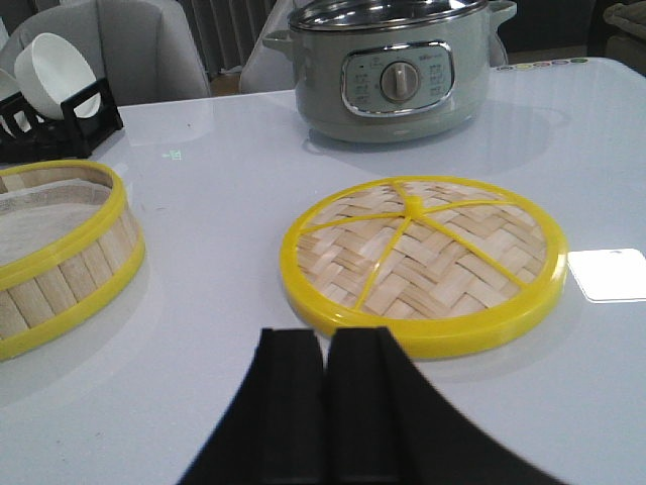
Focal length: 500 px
Input: Give me the range from the camera to pixel [41, 261]. (Unit: mm)
Output: about 353 millimeters
Input: Which is at less depth: pixel [404, 318] or pixel [181, 38]?
Output: pixel [404, 318]
Input: What depth does the camera see pixel [292, 205] at, in mm?
Output: about 505 millimeters
Input: Which is more close to camera, pixel [324, 178] or pixel [395, 465]?
Output: pixel [395, 465]
